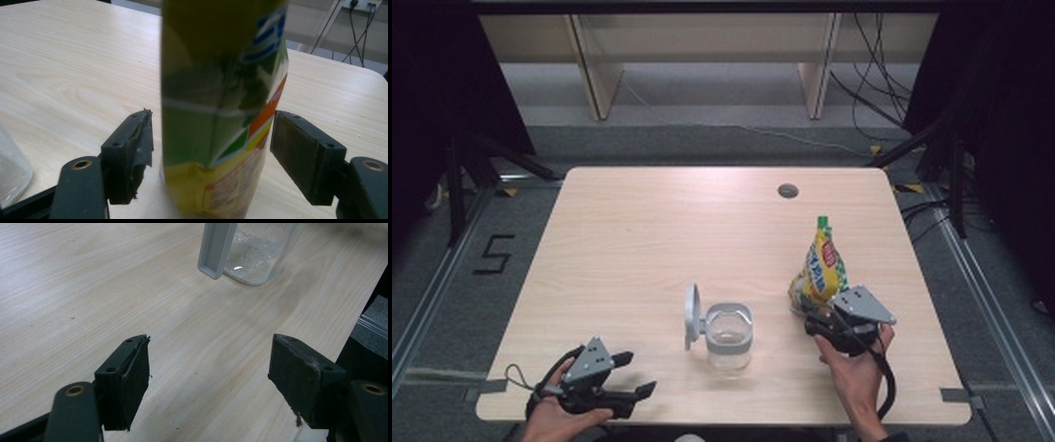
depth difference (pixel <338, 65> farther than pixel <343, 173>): 33.4 cm
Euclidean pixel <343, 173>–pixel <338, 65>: 42.8 cm
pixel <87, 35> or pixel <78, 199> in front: pixel <78, 199>
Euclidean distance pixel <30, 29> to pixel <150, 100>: 31.7 cm
